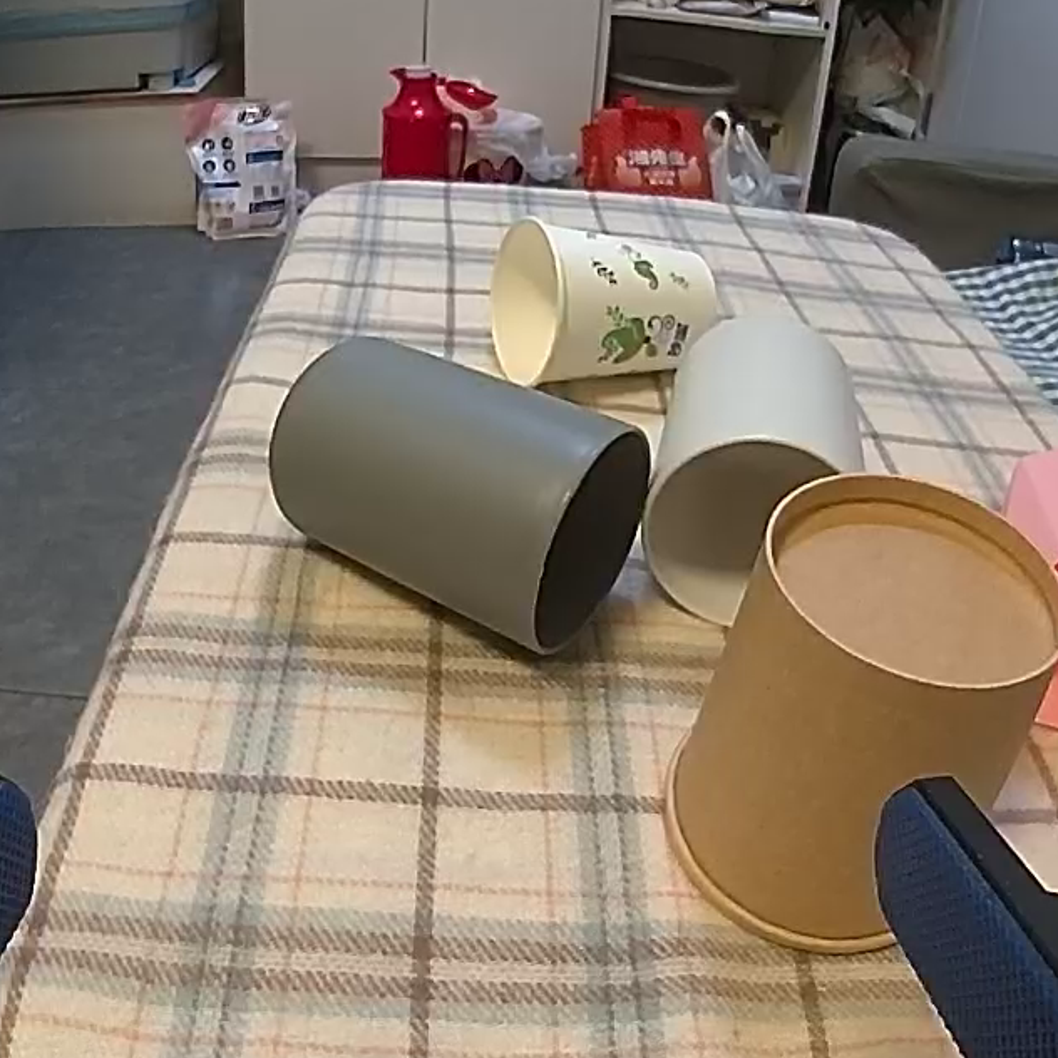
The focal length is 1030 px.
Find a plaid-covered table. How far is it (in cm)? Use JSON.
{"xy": [422, 901], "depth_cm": 23.3}
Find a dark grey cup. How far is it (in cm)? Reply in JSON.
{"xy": [459, 493], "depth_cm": 28.1}
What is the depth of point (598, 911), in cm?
23.3
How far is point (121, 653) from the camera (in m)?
0.298
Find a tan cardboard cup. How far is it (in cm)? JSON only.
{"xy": [857, 702], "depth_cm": 18.9}
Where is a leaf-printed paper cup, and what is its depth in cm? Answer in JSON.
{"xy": [598, 325], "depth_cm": 40.7}
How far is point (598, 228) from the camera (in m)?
0.602
